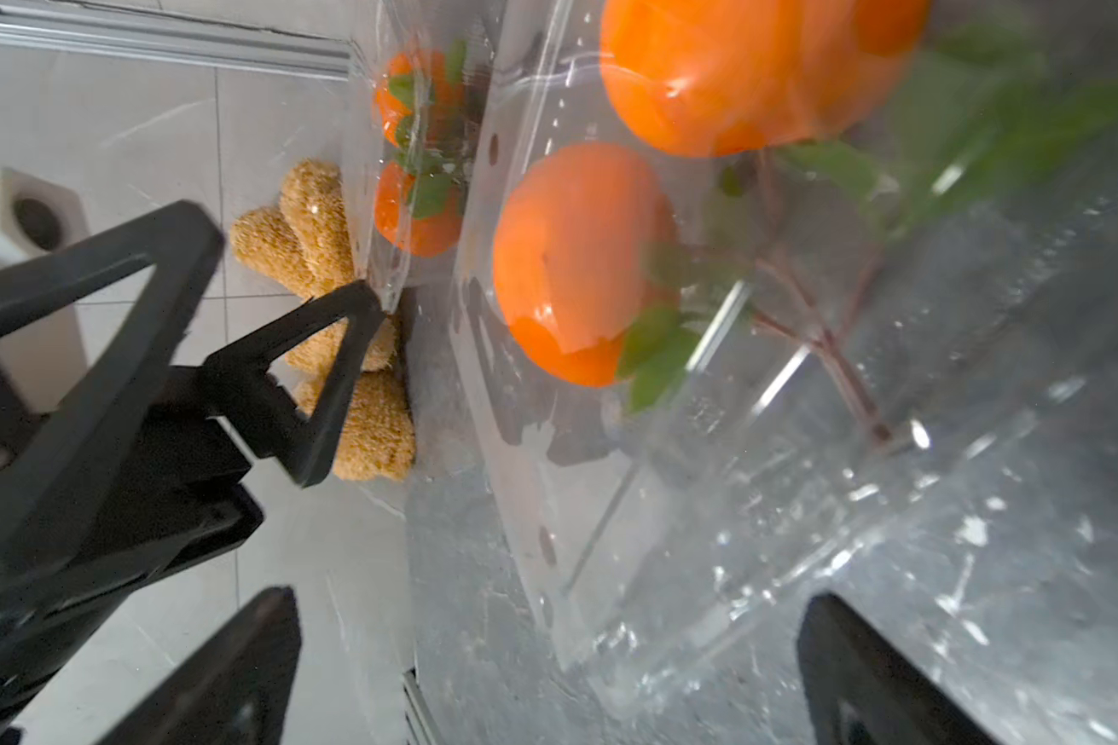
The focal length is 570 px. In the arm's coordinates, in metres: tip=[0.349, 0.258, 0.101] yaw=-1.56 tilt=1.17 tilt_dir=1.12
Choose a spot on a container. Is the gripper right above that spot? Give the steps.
Container: pixel (1008, 174)
Spot straight below the gripper: (904, 520)
Gap right in the picture: about 0.020 m
Gap up in the picture: about 0.073 m
Picture right, in the arm's axes = (cos(yaw), sin(yaw)) = (cos(-1.56), sin(-1.56)) = (0.011, -1.000)
Picture up, in the arm's axes = (-sin(yaw), cos(yaw)) = (1.000, 0.011)
Move = gap right * picture right + gap up * picture up = 0.020 * (0.011, -1.000) + 0.073 * (1.000, 0.011) = (0.073, -0.019) m
Goal = tip + move = (0.349, 0.258) + (0.073, -0.019) = (0.422, 0.239) m
Length of the move = sqrt(0.073^2 + (-0.019)^2) = 0.075 m
Lined up (within 0.02 m)? 0.075 >= 0.02, so no
